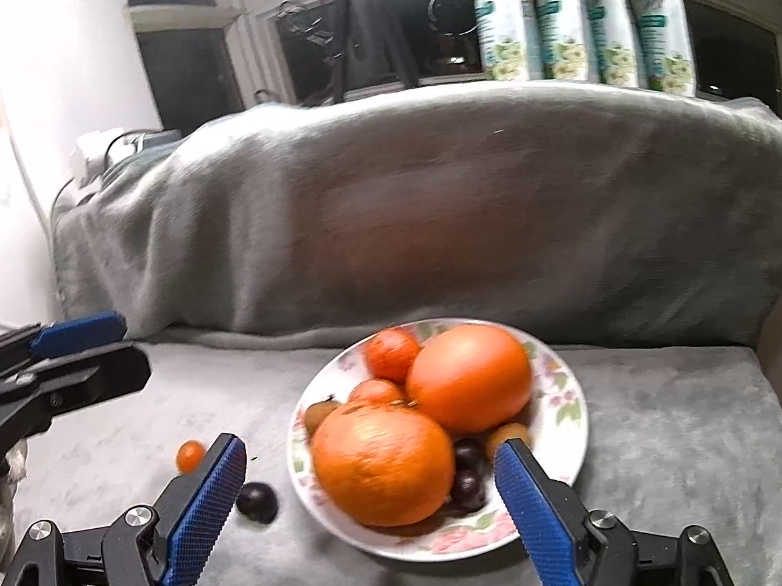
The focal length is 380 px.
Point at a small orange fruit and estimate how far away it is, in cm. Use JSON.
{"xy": [383, 461], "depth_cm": 15.2}
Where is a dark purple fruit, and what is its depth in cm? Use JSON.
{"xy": [471, 456], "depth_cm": 19.3}
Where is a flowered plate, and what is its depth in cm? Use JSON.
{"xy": [555, 414], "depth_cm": 19.7}
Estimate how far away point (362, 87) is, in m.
0.860
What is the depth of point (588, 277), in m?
0.228
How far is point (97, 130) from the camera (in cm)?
43.1
